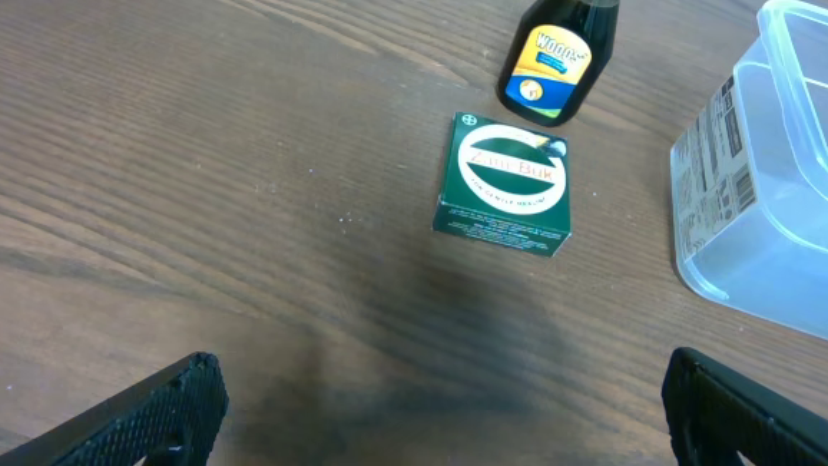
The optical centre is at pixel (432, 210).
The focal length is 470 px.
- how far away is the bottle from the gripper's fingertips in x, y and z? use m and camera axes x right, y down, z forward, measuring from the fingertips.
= (0.070, -0.117, 0.157)
